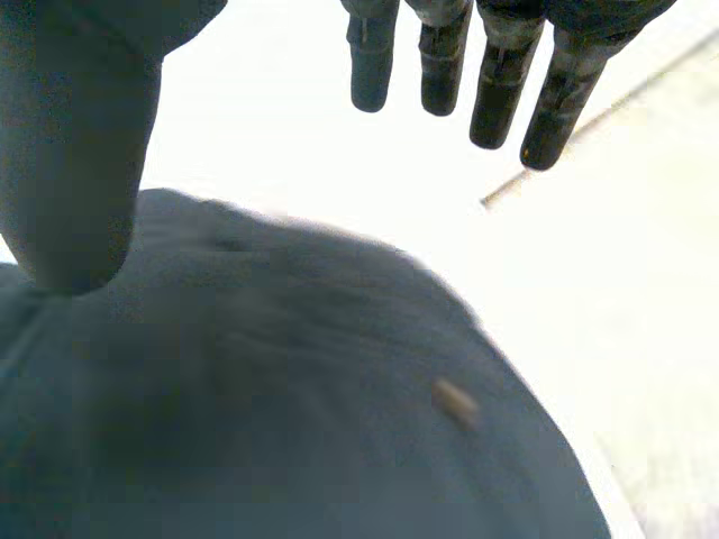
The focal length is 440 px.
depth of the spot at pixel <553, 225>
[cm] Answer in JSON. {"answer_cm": 76.3}
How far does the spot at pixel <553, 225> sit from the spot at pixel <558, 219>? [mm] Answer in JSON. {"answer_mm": 13}
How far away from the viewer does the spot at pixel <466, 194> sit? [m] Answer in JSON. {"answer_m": 0.858}
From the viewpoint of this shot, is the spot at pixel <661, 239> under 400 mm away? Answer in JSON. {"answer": false}
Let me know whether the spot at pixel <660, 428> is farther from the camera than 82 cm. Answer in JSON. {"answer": false}
